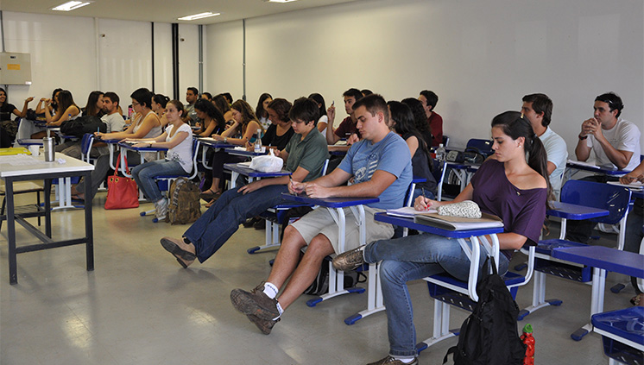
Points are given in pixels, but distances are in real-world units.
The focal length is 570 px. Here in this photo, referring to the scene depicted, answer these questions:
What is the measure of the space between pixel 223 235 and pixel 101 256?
1195mm

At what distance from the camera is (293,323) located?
321cm

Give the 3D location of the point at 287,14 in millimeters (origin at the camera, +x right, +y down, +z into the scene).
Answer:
(-629, -3030, 10242)

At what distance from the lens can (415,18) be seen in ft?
25.7

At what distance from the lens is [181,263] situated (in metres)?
4.12

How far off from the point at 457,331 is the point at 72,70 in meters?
10.6

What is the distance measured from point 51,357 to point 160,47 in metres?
10.6

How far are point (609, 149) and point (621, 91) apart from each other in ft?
4.14

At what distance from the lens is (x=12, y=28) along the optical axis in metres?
10.9

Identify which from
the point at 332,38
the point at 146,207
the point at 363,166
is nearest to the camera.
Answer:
the point at 363,166

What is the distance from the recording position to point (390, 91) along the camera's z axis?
827 centimetres

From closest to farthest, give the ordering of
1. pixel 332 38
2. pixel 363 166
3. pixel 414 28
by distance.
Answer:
1. pixel 363 166
2. pixel 414 28
3. pixel 332 38

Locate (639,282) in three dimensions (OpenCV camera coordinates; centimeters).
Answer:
(144, 45, 258)

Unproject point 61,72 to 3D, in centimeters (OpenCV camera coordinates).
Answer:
(-520, -219, 1136)

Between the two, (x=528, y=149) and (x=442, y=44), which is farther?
(x=442, y=44)

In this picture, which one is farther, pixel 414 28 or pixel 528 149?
pixel 414 28

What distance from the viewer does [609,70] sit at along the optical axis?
5.80 m

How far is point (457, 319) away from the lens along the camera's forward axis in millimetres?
3264

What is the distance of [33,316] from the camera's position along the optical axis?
325 cm

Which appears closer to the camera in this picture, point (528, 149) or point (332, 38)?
point (528, 149)

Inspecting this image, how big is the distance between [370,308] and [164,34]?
10.6 m

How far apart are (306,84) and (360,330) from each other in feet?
24.0

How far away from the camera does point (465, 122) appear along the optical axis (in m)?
7.28
